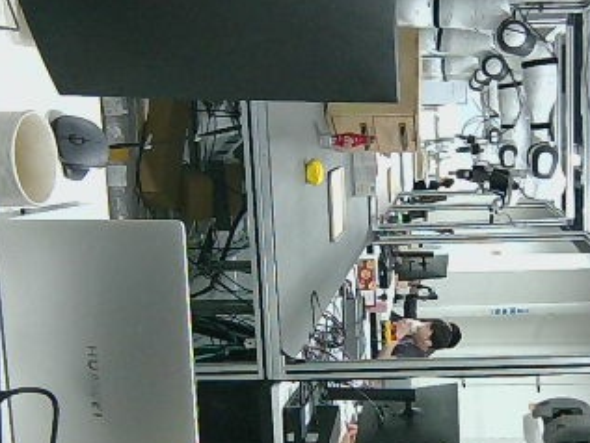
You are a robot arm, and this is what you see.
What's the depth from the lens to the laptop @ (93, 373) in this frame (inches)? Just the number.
34.8

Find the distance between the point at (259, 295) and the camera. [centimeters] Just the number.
183.0

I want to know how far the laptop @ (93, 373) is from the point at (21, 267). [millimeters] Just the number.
125

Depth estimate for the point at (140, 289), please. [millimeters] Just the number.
842

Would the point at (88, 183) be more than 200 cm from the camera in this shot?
No.

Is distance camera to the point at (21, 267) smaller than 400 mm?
No.

